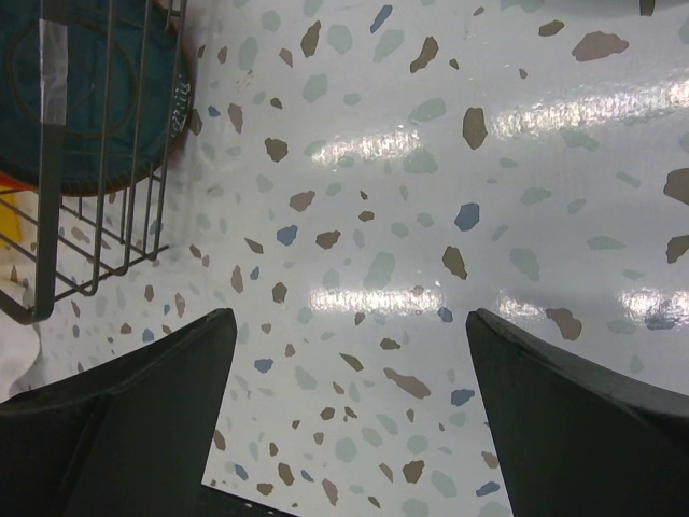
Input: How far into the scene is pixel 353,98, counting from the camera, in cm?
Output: 24.5 centimeters
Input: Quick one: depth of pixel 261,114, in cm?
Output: 27.9 centimeters
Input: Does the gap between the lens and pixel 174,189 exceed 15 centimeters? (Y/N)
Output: Y
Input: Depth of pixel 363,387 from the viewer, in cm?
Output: 27.7 centimeters
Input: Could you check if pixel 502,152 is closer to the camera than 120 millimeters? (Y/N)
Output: N
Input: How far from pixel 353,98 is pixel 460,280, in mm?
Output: 121 millimeters
